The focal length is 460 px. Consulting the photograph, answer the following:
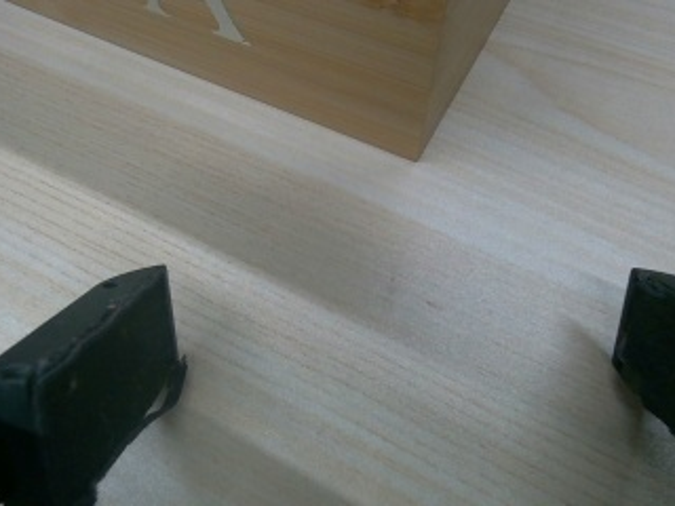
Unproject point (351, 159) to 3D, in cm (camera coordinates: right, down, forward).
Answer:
(0.4, -2.5, 12.1)

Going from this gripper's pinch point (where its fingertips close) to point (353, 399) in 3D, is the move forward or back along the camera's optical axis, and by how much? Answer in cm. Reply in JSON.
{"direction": "back", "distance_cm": 1.9}

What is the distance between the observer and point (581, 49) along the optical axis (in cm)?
13.9

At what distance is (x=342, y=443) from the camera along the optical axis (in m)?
0.089

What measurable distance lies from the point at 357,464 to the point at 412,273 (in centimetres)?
4.2

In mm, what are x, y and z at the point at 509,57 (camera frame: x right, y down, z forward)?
(53, -60, 138)

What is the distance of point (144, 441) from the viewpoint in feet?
0.299

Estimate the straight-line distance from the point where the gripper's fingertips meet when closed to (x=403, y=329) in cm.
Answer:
1.6

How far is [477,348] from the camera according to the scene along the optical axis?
9.7 cm

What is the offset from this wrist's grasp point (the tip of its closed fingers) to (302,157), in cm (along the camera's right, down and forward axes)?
(-2.2, -3.2, 1.0)

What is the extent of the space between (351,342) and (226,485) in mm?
36

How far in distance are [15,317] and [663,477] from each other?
5.43 inches

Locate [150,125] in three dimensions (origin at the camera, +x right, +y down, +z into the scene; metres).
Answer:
(-0.052, -0.036, 0.129)

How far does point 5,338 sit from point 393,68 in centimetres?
10.3

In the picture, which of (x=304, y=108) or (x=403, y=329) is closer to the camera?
(x=403, y=329)

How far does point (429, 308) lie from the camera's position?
0.101 metres

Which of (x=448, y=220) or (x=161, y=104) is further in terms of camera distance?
(x=161, y=104)

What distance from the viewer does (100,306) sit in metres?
0.068

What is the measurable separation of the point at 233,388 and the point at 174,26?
0.096 m

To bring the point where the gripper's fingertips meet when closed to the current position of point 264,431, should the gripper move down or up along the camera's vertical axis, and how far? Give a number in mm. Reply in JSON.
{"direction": "down", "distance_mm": 29}

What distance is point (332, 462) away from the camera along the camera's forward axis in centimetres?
8.8

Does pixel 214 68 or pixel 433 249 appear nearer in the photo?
pixel 433 249

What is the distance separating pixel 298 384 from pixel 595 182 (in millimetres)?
90

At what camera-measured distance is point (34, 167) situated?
12.3 centimetres

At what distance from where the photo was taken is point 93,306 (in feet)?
0.225
